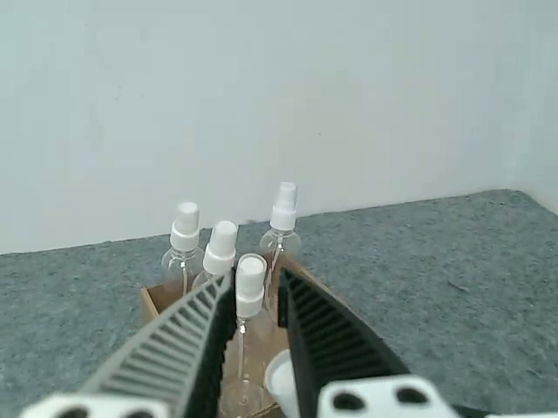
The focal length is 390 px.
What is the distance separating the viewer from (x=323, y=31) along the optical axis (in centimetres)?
48.0

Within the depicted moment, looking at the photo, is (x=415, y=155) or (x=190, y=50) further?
(x=415, y=155)

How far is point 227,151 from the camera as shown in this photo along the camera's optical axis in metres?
0.52

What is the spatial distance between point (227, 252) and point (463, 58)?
0.49m

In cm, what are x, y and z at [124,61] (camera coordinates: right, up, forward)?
(-16.4, 16.1, 42.1)

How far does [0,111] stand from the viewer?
409mm

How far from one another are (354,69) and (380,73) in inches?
1.71

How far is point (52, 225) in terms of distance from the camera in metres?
0.50

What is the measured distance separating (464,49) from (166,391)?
629 mm

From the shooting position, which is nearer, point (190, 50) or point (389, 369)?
point (389, 369)

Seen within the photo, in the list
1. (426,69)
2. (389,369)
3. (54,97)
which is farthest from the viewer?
(426,69)

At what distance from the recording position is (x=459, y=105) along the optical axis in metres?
0.62

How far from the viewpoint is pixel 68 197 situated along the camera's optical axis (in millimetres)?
485

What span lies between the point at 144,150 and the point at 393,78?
13.82 inches

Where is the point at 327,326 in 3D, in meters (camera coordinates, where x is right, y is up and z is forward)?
(0.012, -0.028, 0.098)

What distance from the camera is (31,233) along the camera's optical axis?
493 millimetres

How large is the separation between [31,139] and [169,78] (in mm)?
165

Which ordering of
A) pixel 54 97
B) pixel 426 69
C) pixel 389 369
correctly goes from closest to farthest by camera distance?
pixel 389 369, pixel 54 97, pixel 426 69

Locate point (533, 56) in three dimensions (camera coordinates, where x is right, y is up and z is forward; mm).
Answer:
(402, 247, 619)

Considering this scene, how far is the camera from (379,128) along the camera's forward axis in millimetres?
586

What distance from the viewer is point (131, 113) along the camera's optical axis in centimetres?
45.3
